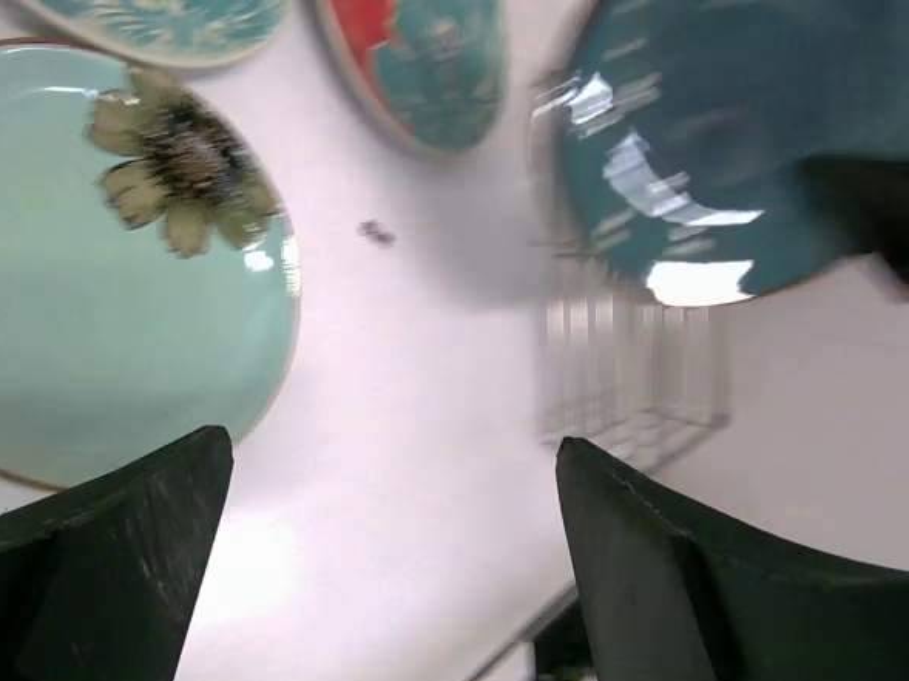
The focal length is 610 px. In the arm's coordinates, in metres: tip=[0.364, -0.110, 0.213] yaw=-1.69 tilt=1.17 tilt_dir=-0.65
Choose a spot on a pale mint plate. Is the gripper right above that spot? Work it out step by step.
Pale mint plate: at (111, 294)
Going straight down, the gripper lands at: (81, 421)
Error right in the image ≈ 0.013 m
Error up in the image ≈ 0.059 m
Image right, in the arm's axes = (cos(yaw), sin(yaw)) = (cos(-1.69), sin(-1.69)) = (-0.119, -0.993)
Image up, in the arm's axes = (-sin(yaw), cos(yaw)) = (0.993, -0.119)
Move = error right × image right + error up × image up = 0.013 × (-0.119, -0.993) + 0.059 × (0.993, -0.119) = (0.057, -0.020) m
New position = tip + move = (0.364, -0.110) + (0.057, -0.020) = (0.421, -0.130) m
Distance to move = √(0.057² + (-0.020)²) = 0.060 m
Lined up (within 0.02 m)? 0.060 ≥ 0.02, so no
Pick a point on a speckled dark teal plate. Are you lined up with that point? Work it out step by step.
Speckled dark teal plate: at (698, 101)
Going straight down, the gripper lands at: (81, 421)
Error right in the image ≈ 0.242 m
Error up in the image ≈ 0.177 m
Image right, in the arm's axes = (cos(yaw), sin(yaw)) = (cos(-1.69), sin(-1.69)) = (-0.119, -0.993)
Image up, in the arm's axes = (-sin(yaw), cos(yaw)) = (0.993, -0.119)
Move = error right × image right + error up × image up = 0.242 × (-0.119, -0.993) + 0.177 × (0.993, -0.119) = (0.147, -0.261) m
New position = tip + move = (0.364, -0.110) + (0.147, -0.261) = (0.511, -0.371) m
Distance to move = √(0.147² + (-0.261)²) = 0.300 m
Lined up (within 0.02 m)? 0.300 ≥ 0.02, so no
